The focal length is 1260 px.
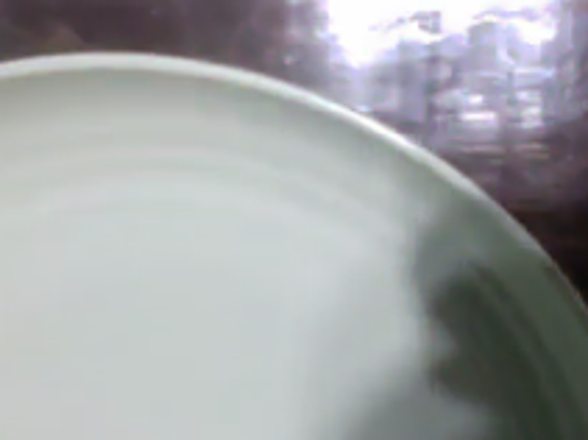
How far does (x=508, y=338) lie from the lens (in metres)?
0.243

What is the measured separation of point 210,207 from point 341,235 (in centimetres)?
2.6

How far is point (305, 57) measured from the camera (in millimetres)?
248

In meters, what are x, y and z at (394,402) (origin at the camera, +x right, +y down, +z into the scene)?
(0.020, 0.036, 0.248)

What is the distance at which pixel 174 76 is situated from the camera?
0.231 metres

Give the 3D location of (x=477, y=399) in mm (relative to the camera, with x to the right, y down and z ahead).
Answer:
(36, 36, 246)

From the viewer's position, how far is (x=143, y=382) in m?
0.254

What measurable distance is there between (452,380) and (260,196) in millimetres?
52

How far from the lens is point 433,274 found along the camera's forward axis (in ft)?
0.795

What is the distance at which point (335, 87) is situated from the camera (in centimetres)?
24.8

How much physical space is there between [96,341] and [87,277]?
0.042ft

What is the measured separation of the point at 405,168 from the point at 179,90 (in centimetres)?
4.3

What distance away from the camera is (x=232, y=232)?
24.8 centimetres

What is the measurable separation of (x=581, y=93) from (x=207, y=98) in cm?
7.1

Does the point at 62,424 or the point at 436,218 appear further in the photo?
the point at 62,424

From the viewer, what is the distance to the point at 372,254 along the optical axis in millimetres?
243

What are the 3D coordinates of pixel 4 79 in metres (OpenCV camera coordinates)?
(-0.050, -0.024, 0.231)

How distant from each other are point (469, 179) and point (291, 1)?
49 mm

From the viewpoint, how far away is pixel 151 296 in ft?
0.826
